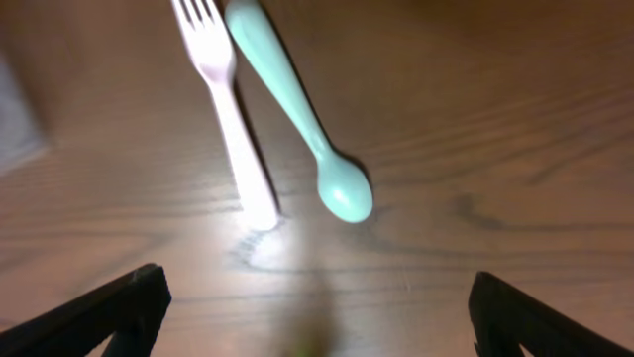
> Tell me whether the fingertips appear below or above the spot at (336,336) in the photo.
above
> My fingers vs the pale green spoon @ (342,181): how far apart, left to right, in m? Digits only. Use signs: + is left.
-0.018
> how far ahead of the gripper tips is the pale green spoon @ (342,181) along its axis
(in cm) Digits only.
12.3
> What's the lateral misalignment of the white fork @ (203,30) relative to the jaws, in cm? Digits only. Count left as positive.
+6.4
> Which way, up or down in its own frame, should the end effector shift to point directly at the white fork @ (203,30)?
up
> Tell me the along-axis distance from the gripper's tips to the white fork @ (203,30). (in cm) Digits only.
12.9
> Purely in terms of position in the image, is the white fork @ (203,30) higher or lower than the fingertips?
higher
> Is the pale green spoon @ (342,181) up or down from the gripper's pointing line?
down
